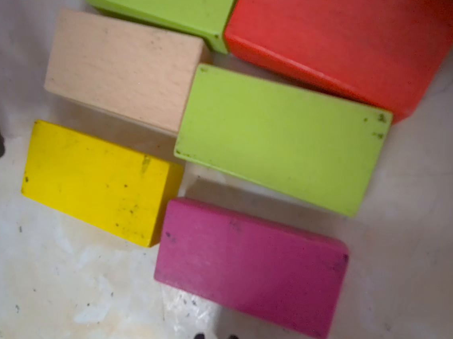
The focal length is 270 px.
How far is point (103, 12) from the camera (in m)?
0.112
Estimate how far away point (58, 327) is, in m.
0.128
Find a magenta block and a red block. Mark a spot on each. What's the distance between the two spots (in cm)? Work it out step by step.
Magenta block: pixel (261, 267), depth ≈ 8.9 cm
Red block: pixel (346, 29), depth ≈ 7.8 cm
Gap in the image plane ≈ 7.1 cm
Depth gap = 8.9 - 7.8 = 1.1 cm
Straight-line distance = sqrt(gap in the image plane^2 + depth gap^2) = sqrt(7.1^2 + 1.1^2) = 7.2 cm
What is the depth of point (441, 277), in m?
0.088
